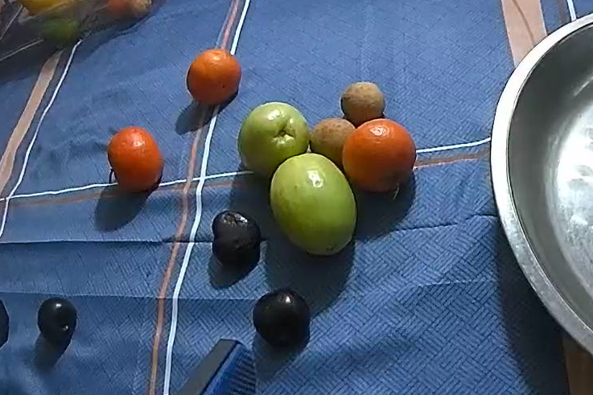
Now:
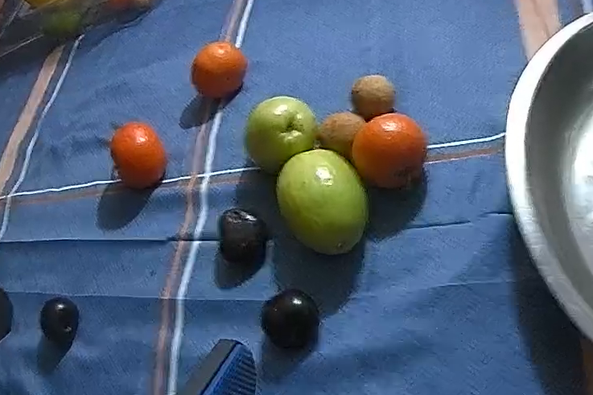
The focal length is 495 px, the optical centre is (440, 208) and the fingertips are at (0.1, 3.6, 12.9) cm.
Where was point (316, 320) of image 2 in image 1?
[307, 318]
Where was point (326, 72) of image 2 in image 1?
[318, 78]
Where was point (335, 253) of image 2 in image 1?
[326, 254]
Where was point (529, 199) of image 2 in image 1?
[512, 202]
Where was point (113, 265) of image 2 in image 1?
[110, 266]
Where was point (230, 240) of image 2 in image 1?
[224, 241]
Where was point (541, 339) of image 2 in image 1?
[525, 336]
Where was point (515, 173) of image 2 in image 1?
[499, 177]
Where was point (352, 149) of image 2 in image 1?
[341, 154]
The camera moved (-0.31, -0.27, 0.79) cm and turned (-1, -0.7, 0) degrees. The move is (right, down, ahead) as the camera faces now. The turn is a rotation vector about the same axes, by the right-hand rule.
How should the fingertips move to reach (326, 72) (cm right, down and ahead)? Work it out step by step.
In image 1: (318, 78)
Lens distortion: small
Without the rotation = (318, 78) rotated by (1, 0.7, 0) degrees = (324, 69)
Disparity in y = 69 - 72 = -3 px, too small to triangulate
Depth by eye ≈ 29.2 cm
Right of the camera ≈ -7.1 cm
Down from the camera ≈ -8.5 cm
From the fingertips = (right, down, depth) - fingertips = (-7.1, -8.5, 29.2) - (0.1, 3.6, 12.9) = (-7.2, -12.1, 16.3) cm
Between the fingers? no
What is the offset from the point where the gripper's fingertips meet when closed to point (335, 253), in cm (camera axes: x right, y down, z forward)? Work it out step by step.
In image 1: (326, 254)
Lens distortion: small
Without the rotation = (326, 254) rotated by (1, 0.7, 0) degrees = (333, 245)
Disparity in y = 245 - 253 = -8 px, too small to triangulate
Depth by eye ≈ 22.1 cm
Right of the camera = (x - centre x) · depth / focal length = (335 - 440) · 22.1 / 495 = -4.7 cm
Down from the camera = (y - centre y) · depth / focal length = (253 - 208) · 22.1 / 495 = 2.0 cm
From the fingertips = (right, down, depth) - fingertips = (-4.7, 2.0, 22.1) - (0.1, 3.6, 12.9) = (-4.8, -1.6, 9.2) cm
Between the fingers? no
